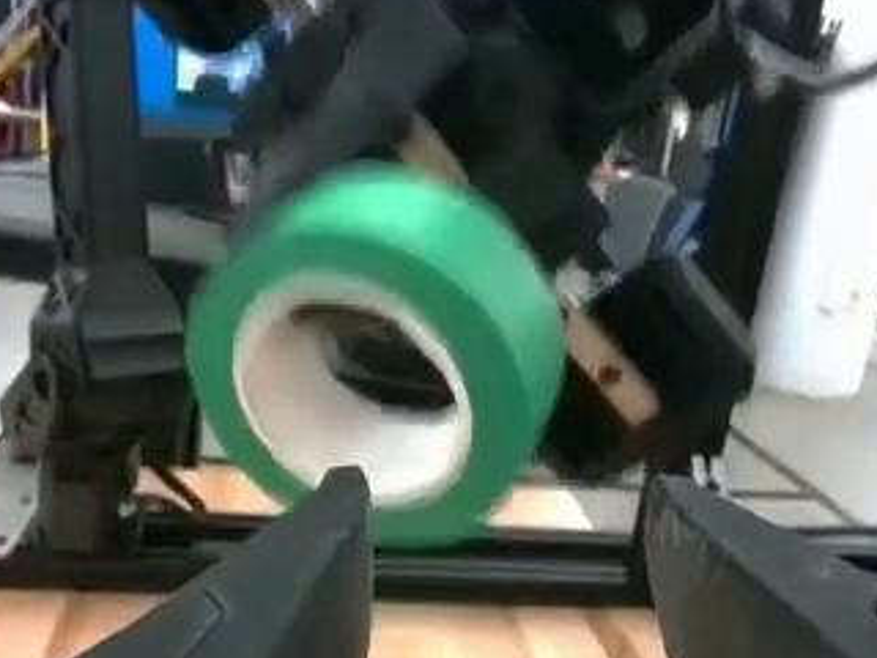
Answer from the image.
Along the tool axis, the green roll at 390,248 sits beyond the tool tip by 4 cm.
